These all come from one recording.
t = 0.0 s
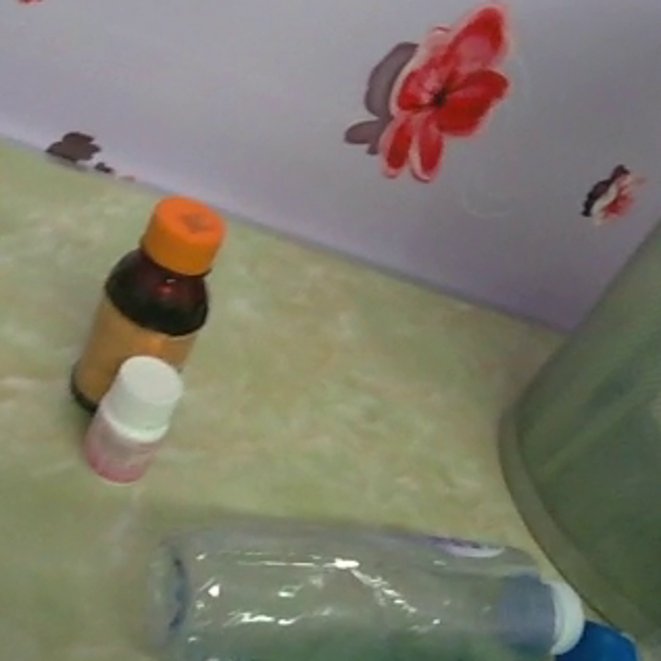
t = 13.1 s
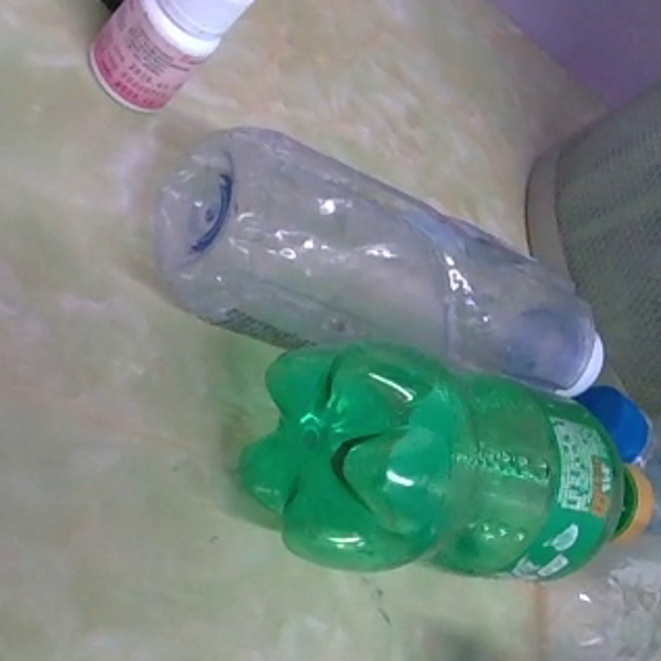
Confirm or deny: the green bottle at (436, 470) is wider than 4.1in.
No

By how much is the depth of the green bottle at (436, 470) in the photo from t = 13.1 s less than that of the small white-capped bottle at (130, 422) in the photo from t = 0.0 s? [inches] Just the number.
4.6

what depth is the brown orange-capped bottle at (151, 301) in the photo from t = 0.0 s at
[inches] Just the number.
12.5

